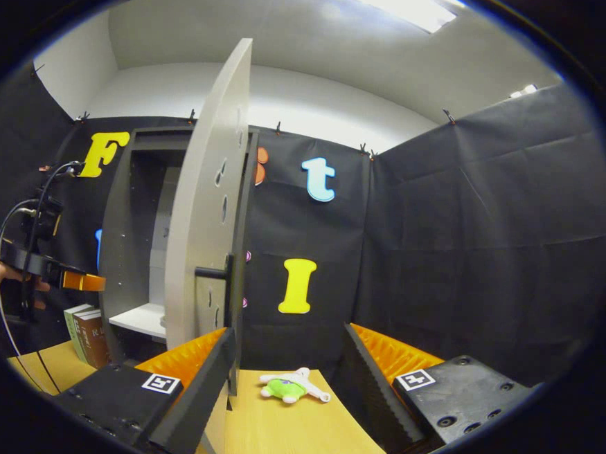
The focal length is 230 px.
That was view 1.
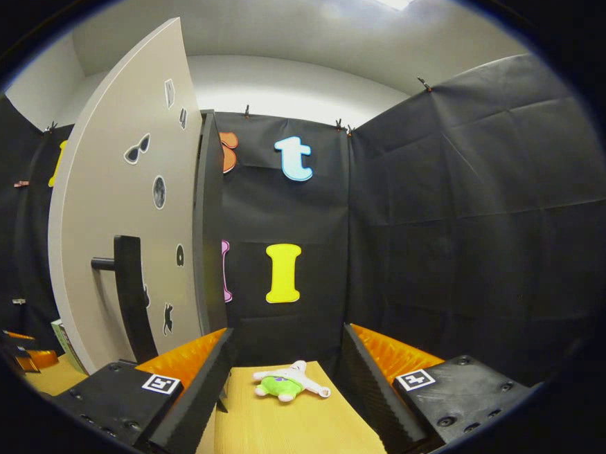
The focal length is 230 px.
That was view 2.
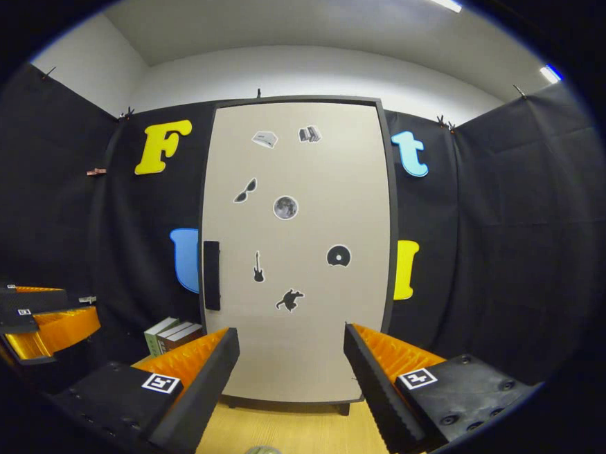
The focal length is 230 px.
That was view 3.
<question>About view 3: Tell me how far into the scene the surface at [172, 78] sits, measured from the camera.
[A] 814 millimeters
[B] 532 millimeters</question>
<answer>[A]</answer>
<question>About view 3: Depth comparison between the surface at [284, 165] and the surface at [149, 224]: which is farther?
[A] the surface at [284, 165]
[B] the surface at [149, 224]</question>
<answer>[B]</answer>
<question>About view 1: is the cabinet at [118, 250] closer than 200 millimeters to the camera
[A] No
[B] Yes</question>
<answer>[A]</answer>
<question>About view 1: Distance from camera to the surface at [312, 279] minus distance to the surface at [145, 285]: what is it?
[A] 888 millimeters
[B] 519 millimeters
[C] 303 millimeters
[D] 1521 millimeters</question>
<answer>[B]</answer>
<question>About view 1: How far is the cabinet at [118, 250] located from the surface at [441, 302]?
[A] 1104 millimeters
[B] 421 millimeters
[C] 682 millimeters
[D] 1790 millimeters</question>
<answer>[A]</answer>
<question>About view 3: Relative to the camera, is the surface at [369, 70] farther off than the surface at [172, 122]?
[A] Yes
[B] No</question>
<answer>[A]</answer>
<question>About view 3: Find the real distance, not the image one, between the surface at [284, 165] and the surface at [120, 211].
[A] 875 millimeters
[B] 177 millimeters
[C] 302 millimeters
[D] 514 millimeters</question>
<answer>[A]</answer>
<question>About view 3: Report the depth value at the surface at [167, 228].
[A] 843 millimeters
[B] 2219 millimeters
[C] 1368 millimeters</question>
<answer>[A]</answer>
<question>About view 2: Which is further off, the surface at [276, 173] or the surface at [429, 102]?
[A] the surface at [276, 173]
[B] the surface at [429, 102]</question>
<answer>[A]</answer>
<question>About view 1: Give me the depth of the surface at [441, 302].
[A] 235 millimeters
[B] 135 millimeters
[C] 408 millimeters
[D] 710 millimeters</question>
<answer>[D]</answer>
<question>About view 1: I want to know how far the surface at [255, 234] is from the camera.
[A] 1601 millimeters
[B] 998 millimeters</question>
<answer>[B]</answer>
